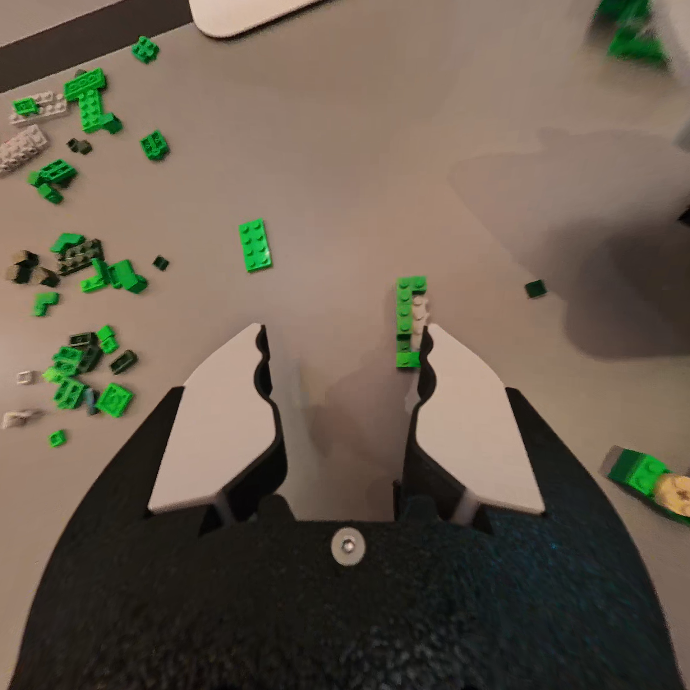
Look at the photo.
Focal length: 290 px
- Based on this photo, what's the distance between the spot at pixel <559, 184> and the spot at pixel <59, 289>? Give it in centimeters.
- roughly 33 cm
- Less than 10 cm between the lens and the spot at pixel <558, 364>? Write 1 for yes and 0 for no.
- 0
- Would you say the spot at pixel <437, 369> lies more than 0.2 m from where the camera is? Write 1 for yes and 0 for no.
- 0
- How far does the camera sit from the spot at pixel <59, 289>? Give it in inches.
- roughly 8 in
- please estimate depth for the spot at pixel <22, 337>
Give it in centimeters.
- roughly 20 cm
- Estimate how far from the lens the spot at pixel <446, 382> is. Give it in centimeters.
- roughly 9 cm
